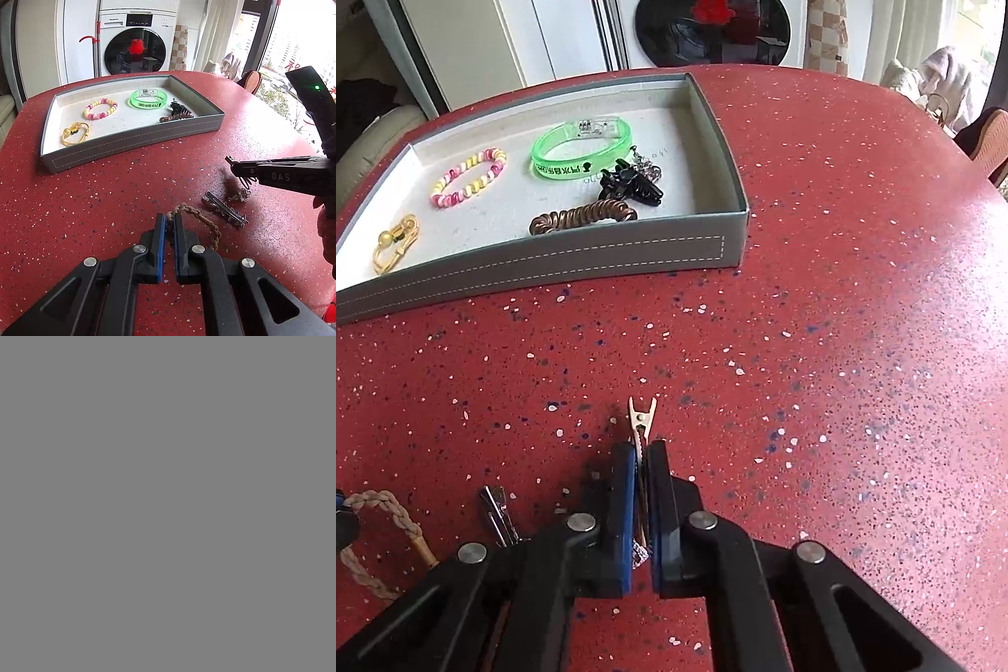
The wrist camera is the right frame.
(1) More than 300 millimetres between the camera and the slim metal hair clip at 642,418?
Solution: no
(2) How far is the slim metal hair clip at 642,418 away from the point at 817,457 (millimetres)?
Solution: 74 millimetres
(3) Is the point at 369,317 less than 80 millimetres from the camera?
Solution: no
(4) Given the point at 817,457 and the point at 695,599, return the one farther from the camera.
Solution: the point at 817,457
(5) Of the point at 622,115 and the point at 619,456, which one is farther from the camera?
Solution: the point at 622,115
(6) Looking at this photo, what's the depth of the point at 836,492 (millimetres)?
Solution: 120 millimetres
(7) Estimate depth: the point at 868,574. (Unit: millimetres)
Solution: 101 millimetres
